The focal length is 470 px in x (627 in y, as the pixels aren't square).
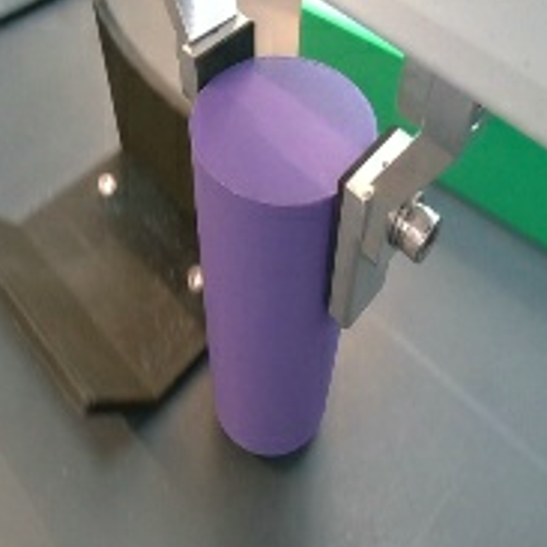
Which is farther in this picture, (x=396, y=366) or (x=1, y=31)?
(x=1, y=31)

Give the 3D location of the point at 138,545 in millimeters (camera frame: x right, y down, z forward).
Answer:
(-53, 80, 176)

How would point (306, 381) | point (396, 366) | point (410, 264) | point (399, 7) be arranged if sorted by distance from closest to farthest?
1. point (399, 7)
2. point (306, 381)
3. point (396, 366)
4. point (410, 264)

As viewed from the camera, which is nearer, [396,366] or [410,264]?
[396,366]

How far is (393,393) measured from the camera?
0.214 metres

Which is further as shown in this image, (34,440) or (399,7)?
(34,440)

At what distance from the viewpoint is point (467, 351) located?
0.745 ft

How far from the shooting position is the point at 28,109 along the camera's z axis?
0.315 metres

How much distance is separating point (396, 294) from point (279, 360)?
0.113 m

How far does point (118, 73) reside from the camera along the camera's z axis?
24.9cm

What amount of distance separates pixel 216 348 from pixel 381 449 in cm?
8.5

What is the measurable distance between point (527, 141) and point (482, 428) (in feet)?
0.379

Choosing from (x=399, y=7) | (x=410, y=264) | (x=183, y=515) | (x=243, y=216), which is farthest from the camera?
(x=410, y=264)

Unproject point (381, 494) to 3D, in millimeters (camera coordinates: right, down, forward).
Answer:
(45, 69, 189)

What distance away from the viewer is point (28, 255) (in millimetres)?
228

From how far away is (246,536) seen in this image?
0.587ft

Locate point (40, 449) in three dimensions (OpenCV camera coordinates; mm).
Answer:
(-100, 57, 194)

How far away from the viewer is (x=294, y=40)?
368mm

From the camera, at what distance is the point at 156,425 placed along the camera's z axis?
201 millimetres

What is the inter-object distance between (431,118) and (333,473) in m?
0.128

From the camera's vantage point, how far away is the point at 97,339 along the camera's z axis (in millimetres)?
208

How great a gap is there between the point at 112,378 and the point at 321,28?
0.202 m

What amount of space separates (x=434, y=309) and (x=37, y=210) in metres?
0.218
